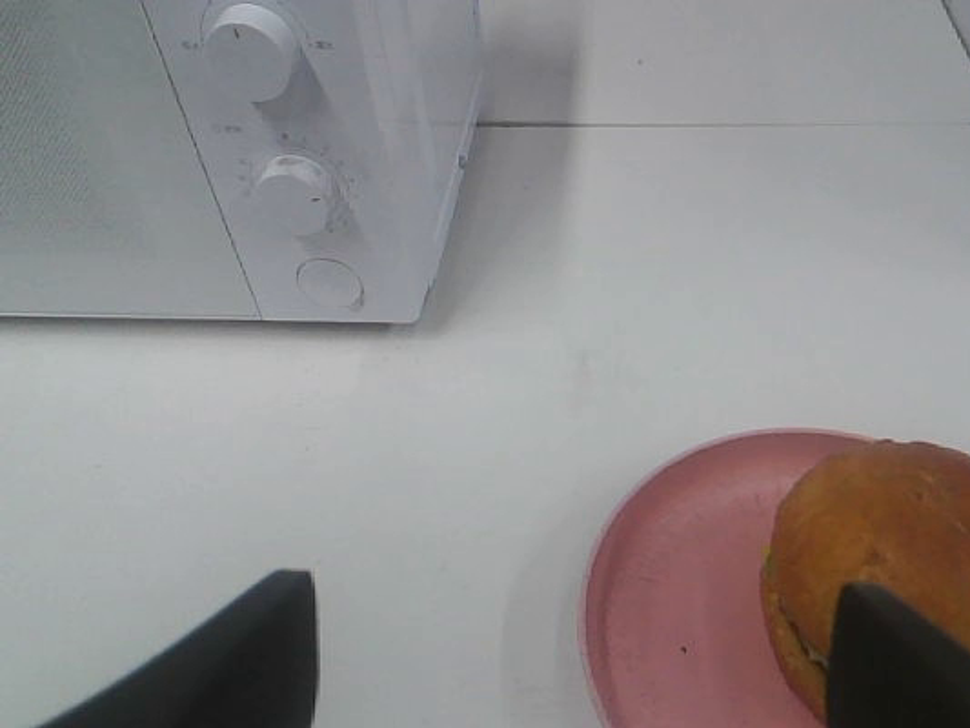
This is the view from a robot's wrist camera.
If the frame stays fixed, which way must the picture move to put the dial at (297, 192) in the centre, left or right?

Right.

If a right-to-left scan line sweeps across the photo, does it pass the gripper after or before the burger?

After.

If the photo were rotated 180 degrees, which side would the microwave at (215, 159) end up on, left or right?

Right.

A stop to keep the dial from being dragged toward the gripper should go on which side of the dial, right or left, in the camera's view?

Right.

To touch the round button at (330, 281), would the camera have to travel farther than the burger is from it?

Yes.

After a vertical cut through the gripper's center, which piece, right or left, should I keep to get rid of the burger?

Left.

